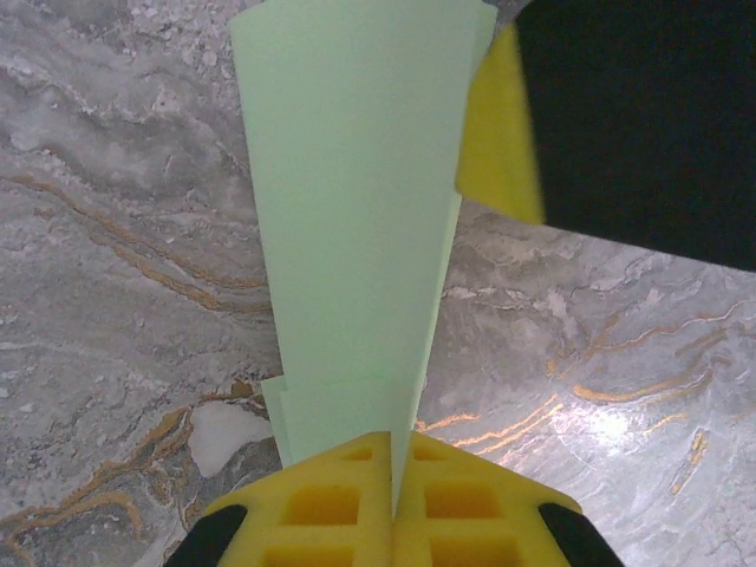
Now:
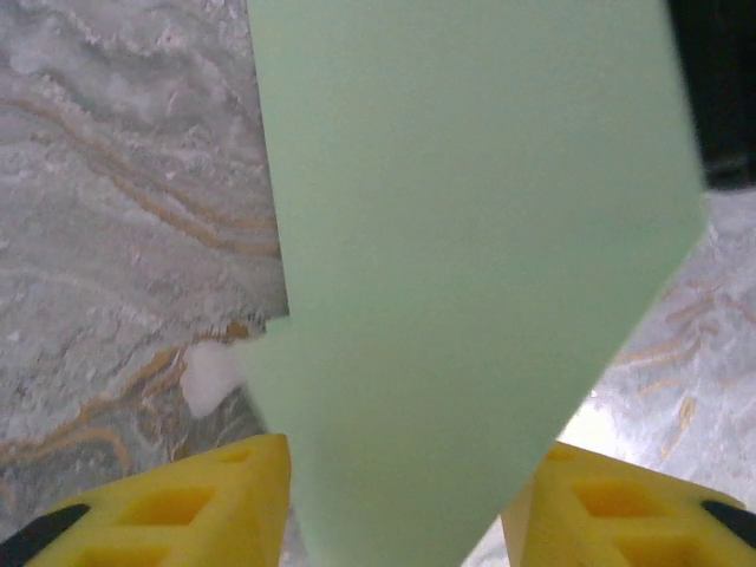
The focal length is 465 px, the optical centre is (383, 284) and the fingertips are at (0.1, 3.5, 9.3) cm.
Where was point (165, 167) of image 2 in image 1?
[165, 232]
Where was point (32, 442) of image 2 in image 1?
[49, 509]
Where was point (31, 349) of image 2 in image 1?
[43, 419]
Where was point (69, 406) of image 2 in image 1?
[82, 473]
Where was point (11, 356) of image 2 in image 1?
[24, 427]
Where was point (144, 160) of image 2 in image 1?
[144, 227]
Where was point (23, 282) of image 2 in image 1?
[33, 355]
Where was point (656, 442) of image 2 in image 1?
[667, 478]
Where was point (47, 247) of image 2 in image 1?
[55, 319]
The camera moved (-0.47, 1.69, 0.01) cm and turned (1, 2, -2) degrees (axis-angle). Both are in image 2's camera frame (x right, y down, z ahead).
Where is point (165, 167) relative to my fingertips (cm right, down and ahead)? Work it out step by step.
Same point in image 1: (165, 232)
Lens distortion: small
Corrected for the turn = (165, 232) rotated by (-1, -2, 2) degrees = (147, 231)
Parallax in y = 231 − 167 = 64 px
Pixels from centre = 231 − 284 = -53 px
Depth = (focal length × move down − pixels from centre × move ahead) ÷ parallax = (465 × 1.69 − (-53) × 0.01) ÷ 64 = (785.85 − (-0.53)) ÷ 64 = 786.38 ÷ 64 = 12.3 cm
Right of the camera = (x − centre x) × depth ÷ focal length = (165 − 383) × 12.3 ÷ 465 = -5.8 cm
Down from the camera = (y − centre y) × depth ÷ focal length = (167 − 284) × 12.3 ÷ 465 = -3.1 cm
From the fingertips = (right, down, depth) − fingertips = (-5.8, -3.1, 12.3) − (0.1, 3.5, 9.3) = (-5.9, -6.6, 3.0) cm
Between the fingers? no
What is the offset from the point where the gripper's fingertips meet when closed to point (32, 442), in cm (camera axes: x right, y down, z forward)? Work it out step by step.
Same point in image 1: (49, 509)
Lens distortion: small
Corrected for the turn = (49, 509) rotated by (-1, -2, 2) degrees = (13, 513)
Parallax in y = 513 − 442 = 71 px
Pixels from centre = 513 − 284 = 229 px
Depth = (focal length × move down − pixels from centre × move ahead) ÷ parallax = (465 × 1.69 − 229 × 0.01) ÷ 71 = (785.85 − 2.29) ÷ 71 = 783.56 ÷ 71 = 11.0 cm
Right of the camera = (x − centre x) × depth ÷ focal length = (32 − 383) × 11.0 ÷ 465 = -8.3 cm
Down from the camera = (y − centre y) × depth ÷ focal length = (442 − 284) × 11.0 ÷ 465 = 3.7 cm
From the fingertips = (right, down, depth) − fingertips = (-8.3, 3.7, 11.0) − (0.1, 3.5, 9.3) = (-8.4, 0.2, 1.7) cm
Between the fingers? no
